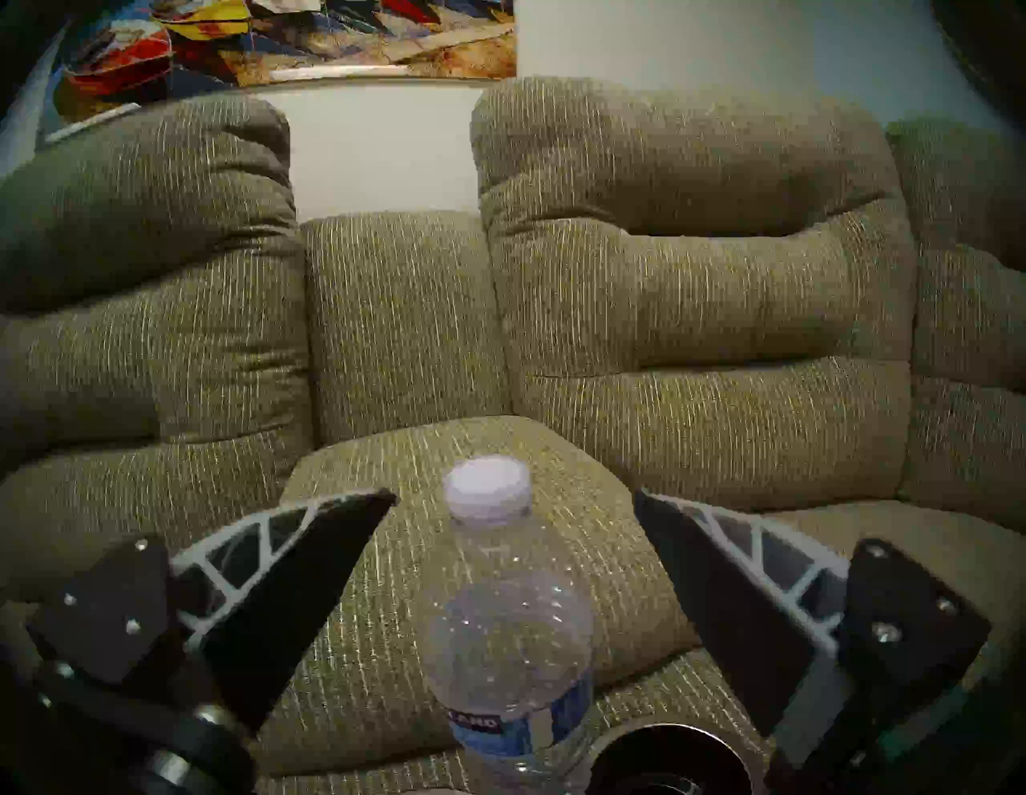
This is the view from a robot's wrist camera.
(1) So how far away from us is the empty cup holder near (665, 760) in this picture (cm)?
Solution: 18.6 cm
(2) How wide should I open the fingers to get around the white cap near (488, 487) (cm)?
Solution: 2.8 cm
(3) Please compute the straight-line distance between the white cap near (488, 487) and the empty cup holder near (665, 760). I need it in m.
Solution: 0.225 m
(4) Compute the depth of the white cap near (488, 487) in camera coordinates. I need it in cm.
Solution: 11.9 cm
